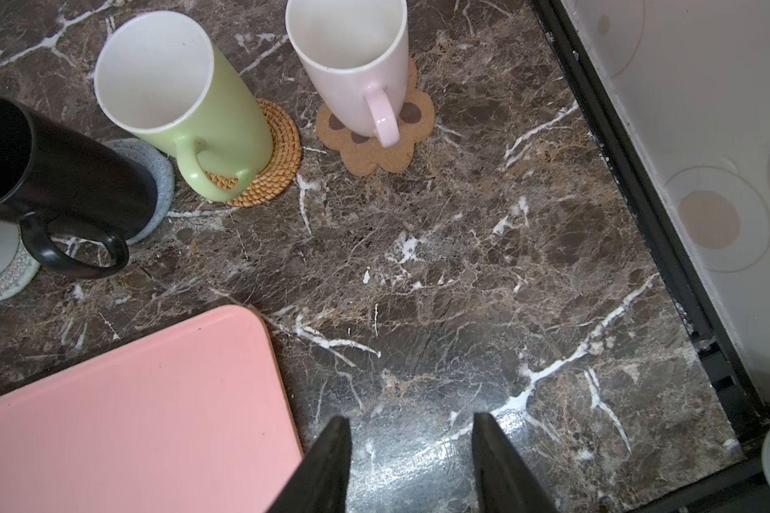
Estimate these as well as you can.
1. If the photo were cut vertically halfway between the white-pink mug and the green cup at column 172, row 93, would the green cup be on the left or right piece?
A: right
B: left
B
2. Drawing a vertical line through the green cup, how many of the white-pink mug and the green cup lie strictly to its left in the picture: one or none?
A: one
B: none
B
